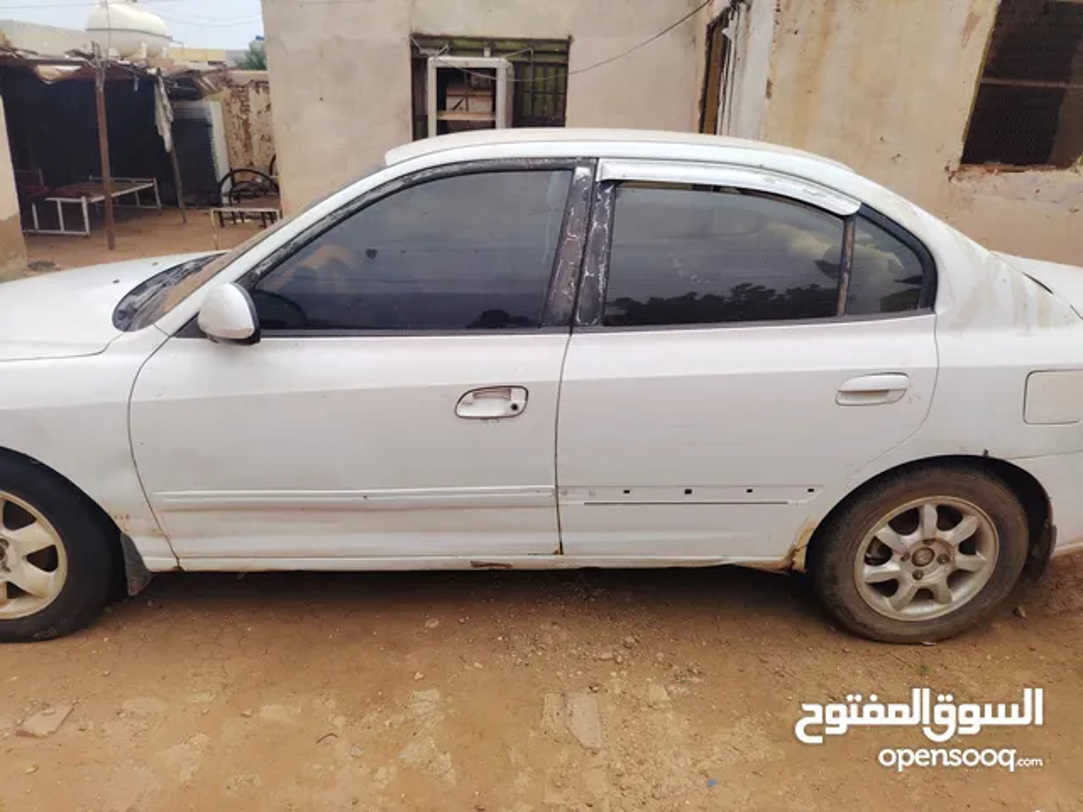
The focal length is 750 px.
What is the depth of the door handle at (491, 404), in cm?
192.9
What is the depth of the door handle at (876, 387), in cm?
195.4
